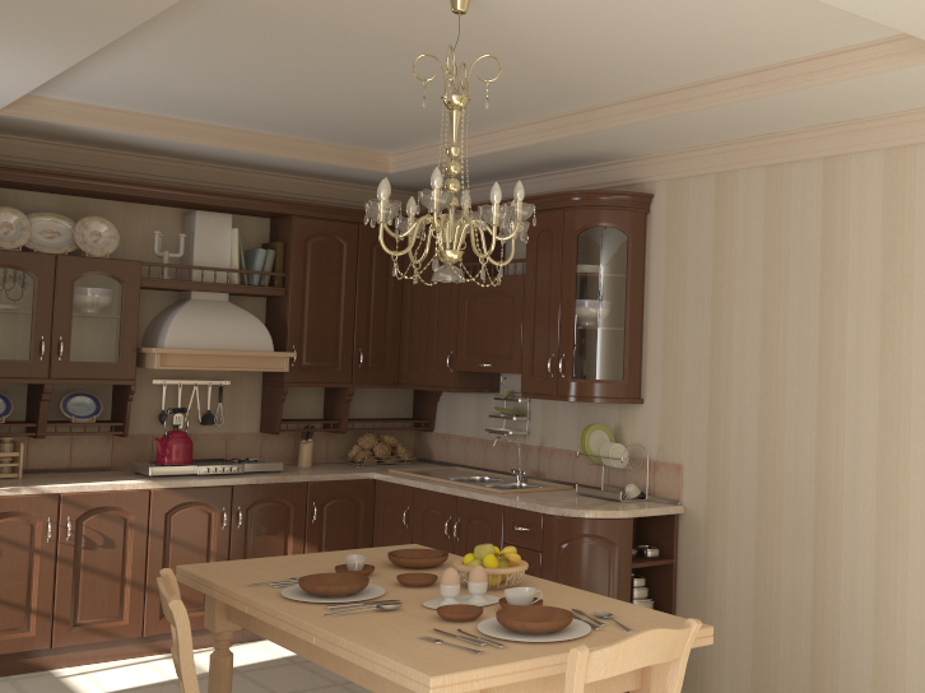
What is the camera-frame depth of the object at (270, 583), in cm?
348.3
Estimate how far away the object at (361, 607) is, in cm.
317.3
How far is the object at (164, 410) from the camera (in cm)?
602.7
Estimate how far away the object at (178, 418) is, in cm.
608.3
